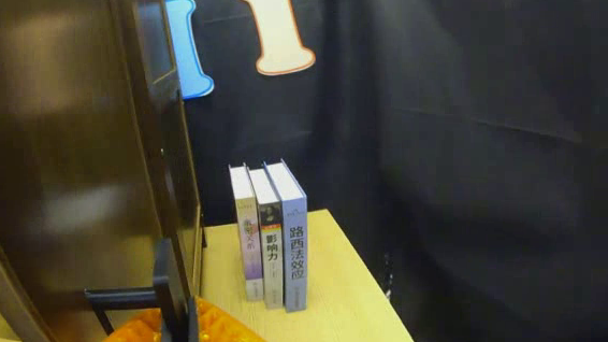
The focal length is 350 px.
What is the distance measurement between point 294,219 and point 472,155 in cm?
37.5

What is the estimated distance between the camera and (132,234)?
243 millimetres

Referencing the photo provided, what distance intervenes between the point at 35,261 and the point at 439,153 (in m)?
0.689

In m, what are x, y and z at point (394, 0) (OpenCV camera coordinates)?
(0.239, -0.412, 0.675)

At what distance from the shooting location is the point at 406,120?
2.390 feet

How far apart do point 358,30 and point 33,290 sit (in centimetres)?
90.1

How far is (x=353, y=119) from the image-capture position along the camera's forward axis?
93.4cm

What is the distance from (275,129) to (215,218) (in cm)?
31.7

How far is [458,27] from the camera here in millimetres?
559

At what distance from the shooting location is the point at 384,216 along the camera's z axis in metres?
0.898

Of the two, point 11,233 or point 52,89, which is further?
point 52,89

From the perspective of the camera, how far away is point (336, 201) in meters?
1.008

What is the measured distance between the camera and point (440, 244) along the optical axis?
2.352 feet

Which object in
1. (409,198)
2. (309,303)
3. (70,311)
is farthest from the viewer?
(409,198)

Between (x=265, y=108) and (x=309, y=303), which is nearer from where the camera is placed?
(x=309, y=303)

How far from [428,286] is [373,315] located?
1.058 feet

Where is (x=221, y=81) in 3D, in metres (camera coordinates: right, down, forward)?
(-0.198, -0.255, 0.815)

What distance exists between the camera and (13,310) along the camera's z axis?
8.7 centimetres

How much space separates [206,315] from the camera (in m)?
0.128

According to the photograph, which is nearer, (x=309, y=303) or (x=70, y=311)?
(x=70, y=311)

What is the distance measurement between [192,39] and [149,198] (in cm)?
59.8

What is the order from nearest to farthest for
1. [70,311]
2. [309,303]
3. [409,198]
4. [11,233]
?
[11,233] < [70,311] < [309,303] < [409,198]

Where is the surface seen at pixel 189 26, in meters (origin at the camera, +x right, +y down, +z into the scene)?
(-0.260, -0.406, 0.743)
